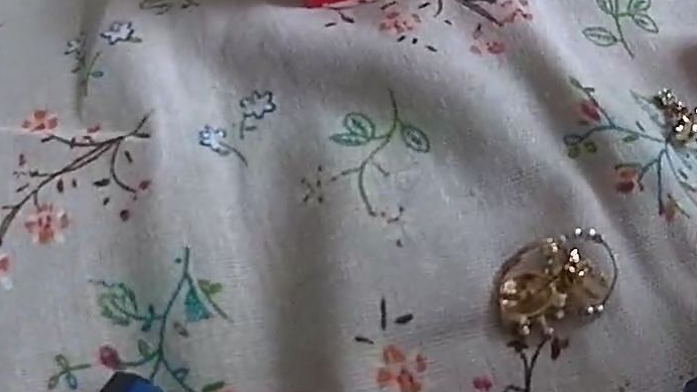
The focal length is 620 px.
which way should the small gold charm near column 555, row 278 move sideways to be horizontally centered in the image? one word please.

Left

Is the width of the small gold charm small enough for fingers that open to 3 cm? Reply YES or NO.

YES

